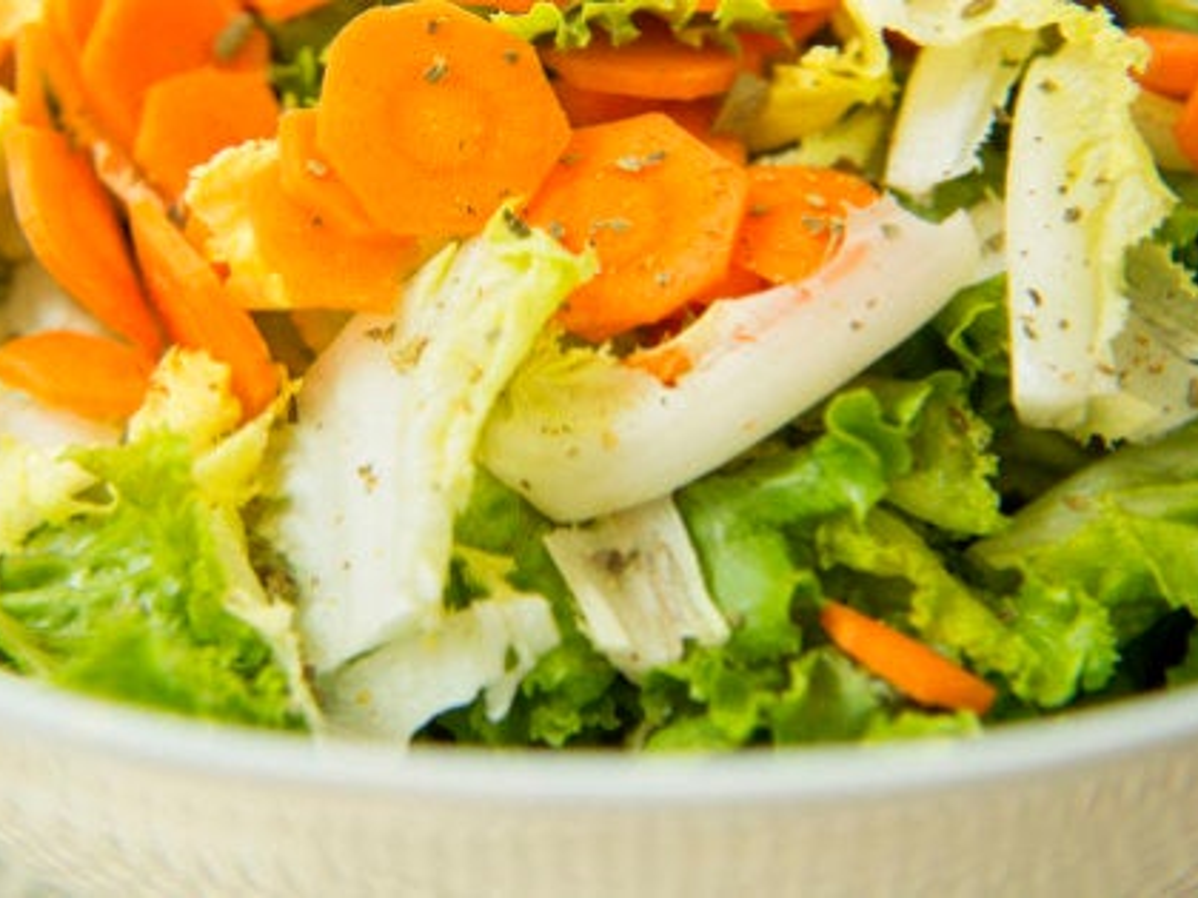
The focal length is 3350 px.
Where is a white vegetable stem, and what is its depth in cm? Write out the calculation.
Pixel: (728, 372)
Edges: (512, 486), (979, 240)
Size in pixels = √((979 − 512)² + (486 − 240)²) = 528 px
True size ≈ 6.0 cm
Depth = focal length × true size / size in pixels = 3350 × 6.0 / 528 = 38.1 cm
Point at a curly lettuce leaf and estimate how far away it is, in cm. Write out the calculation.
Pixel: (1102, 260)
Edges: (1068, 35), (1136, 437)
Size in pixels = √((1136 − 1068)² + (437 − 35)²) = 408 px
True size ≈ 4.7 cm
Depth = focal length × true size / size in pixels = 3350 × 4.7 / 408 = 38.6 cm
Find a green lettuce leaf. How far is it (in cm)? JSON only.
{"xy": [126, 600], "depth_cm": 37.7}
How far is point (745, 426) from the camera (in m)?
0.38
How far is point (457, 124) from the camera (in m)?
0.40
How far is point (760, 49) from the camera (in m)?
0.41
